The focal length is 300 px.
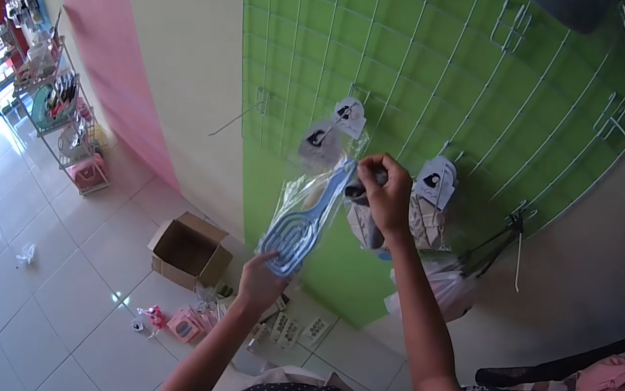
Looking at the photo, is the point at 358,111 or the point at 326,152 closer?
the point at 326,152

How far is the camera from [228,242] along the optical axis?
119.2 centimetres

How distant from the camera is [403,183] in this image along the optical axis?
37.6 cm

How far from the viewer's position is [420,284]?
1.162ft

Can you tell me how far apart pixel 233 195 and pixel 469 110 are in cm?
94.0

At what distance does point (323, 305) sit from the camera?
50.66 inches

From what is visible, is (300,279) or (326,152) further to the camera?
(300,279)

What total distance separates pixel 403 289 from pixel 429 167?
0.202 meters

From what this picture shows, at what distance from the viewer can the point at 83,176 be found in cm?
124.6

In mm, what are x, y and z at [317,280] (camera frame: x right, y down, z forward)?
(28, 358, 1255)

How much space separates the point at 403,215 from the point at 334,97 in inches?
9.44

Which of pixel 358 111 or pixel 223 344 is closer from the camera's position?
pixel 223 344

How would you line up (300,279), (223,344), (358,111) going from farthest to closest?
(300,279) → (358,111) → (223,344)

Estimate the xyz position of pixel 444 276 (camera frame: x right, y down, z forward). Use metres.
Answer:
(0.265, 0.159, 0.543)

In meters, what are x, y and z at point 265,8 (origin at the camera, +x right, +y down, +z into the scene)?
(-0.068, -0.314, 0.436)

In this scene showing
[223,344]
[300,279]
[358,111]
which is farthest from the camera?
[300,279]

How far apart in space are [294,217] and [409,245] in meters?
0.184

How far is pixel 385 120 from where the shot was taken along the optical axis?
492 mm

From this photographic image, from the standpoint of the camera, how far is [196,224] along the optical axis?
1.217 metres

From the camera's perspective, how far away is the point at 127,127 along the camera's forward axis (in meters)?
1.277

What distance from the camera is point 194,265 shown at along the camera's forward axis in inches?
53.48

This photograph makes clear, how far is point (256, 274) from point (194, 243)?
2.973 feet

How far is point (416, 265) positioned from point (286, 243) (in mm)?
209
